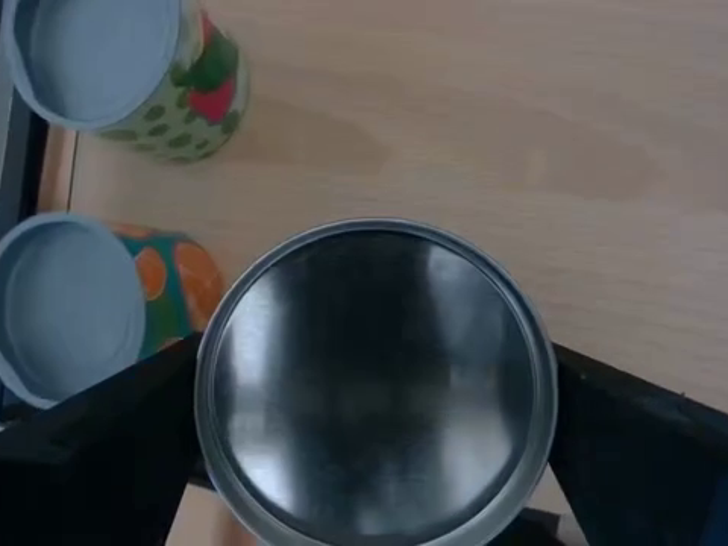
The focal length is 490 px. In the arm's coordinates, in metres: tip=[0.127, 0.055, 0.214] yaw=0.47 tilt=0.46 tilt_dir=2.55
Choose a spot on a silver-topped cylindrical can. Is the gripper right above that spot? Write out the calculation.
Silver-topped cylindrical can: pixel (373, 364)
Going straight down, the gripper lands at: (377, 362)
Offset right in the image ≈ 0.002 m
Offset up in the image ≈ 0.002 m
Image right, in the arm's axes = (cos(yaw), sin(yaw)) = (cos(0.47), sin(0.47)) = (0.892, 0.453)
Image up, in the arm's axes = (-sin(yaw), cos(yaw)) = (-0.453, 0.892)
Move = offset right · image right + offset up · image up = 0.002 · (0.892, 0.453) + 0.002 · (-0.453, 0.892) = (0.001, 0.003) m
Target = tip + move = (0.127, 0.055) + (0.001, 0.003) = (0.128, 0.058) m
Length of the move = √(0.001² + 0.003²) = 0.003 m
Lined up (within 0.02 m)? 0.003 < 0.02, so yes
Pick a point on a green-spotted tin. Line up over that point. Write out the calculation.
Green-spotted tin: pixel (93, 55)
Going straight down, the gripper lands at: (377, 362)
Offset right in the image ≈ -0.095 m
Offset up in the image ≈ 0.093 m
Image right, in the arm's axes = (cos(yaw), sin(yaw)) = (cos(0.47), sin(0.47)) = (0.892, 0.453)
Image up, in the arm's axes = (-sin(yaw), cos(yaw)) = (-0.453, 0.892)
Move = offset right · image right + offset up · image up = -0.095 · (0.892, 0.453) + 0.093 · (-0.453, 0.892) = (-0.127, 0.040) m
Target = tip + move = (0.127, 0.055) + (-0.127, 0.040) = (0.000, 0.095) m
Length of the move = √((-0.127)² + 0.040²) = 0.133 m
Lined up before the move (within 0.02 m)? 0.133 ≥ 0.02, so no
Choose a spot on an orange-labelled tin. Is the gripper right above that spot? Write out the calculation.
Orange-labelled tin: pixel (64, 310)
Going straight down, the gripper lands at: (377, 362)
Offset right in the image ≈ -0.107 m
Offset up in the image ≈ 0.011 m
Image right, in the arm's axes = (cos(yaw), sin(yaw)) = (cos(0.47), sin(0.47)) = (0.892, 0.453)
Image up, in the arm's axes = (-sin(yaw), cos(yaw)) = (-0.453, 0.892)
Move = offset right · image right + offset up · image up = -0.107 · (0.892, 0.453) + 0.011 · (-0.453, 0.892) = (-0.100, -0.039) m
Target = tip + move = (0.127, 0.055) + (-0.100, -0.039) = (0.027, 0.016) m
Length of the move = √((-0.100)² + (-0.039)²) = 0.107 m
Lined up (within 0.02 m)? 0.107 ≥ 0.02, so no
